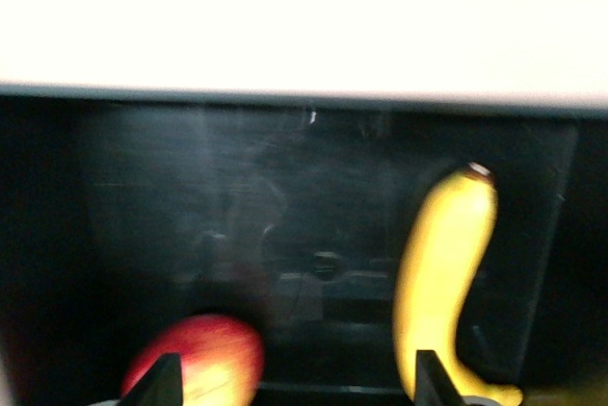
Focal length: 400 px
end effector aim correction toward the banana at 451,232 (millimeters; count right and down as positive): (84, -41)
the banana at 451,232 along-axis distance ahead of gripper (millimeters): 77
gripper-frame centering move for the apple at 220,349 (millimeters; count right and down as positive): (-58, 36)
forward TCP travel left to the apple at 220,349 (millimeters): 90
